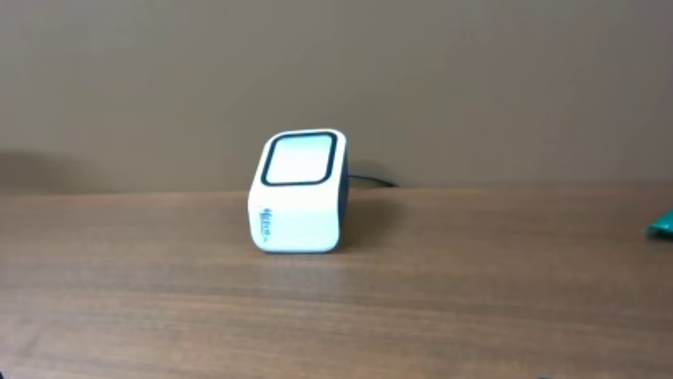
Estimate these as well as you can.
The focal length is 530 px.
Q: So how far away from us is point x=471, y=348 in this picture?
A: around 38.1 centimetres
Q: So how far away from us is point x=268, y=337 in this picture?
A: around 40.9 centimetres
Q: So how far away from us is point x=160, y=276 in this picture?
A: around 51.0 centimetres
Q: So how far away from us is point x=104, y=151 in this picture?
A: around 71.1 centimetres
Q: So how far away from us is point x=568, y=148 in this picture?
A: around 59.2 centimetres
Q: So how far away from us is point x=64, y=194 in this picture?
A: around 75.5 centimetres
